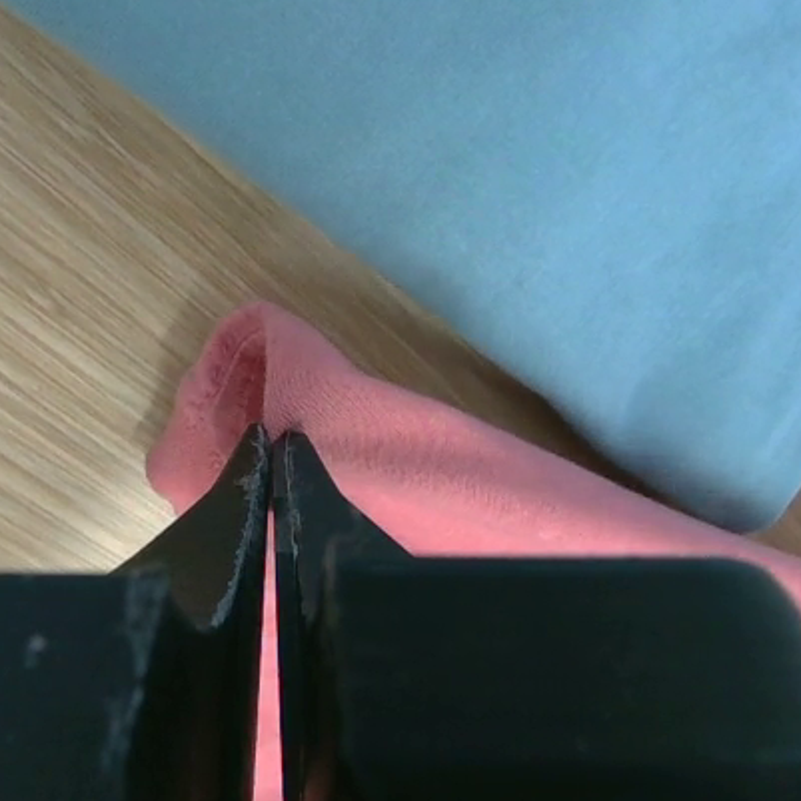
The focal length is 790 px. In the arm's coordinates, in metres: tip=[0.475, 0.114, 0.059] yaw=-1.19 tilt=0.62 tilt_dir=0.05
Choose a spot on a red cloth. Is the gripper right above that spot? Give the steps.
Red cloth: at (458, 488)
Where the gripper would land: (247, 397)
Error right in the picture ≈ 0.044 m
Error up in the picture ≈ -0.019 m
Picture right, in the arm's axes = (cos(yaw), sin(yaw)) = (cos(-1.19), sin(-1.19)) = (0.372, -0.928)
Picture up, in the arm's axes = (-sin(yaw), cos(yaw)) = (0.928, 0.372)
Move = error right × picture right + error up × picture up = 0.044 × (0.372, -0.928) + (-0.019) × (0.928, 0.372) = (-0.001, -0.048) m
New position = tip + move = (0.475, 0.114) + (-0.001, -0.048) = (0.474, 0.066) m
Distance to move = √((-0.001)² + (-0.048)²) = 0.048 m
Lined up (within 0.02 m)? 0.048 ≥ 0.02, so no
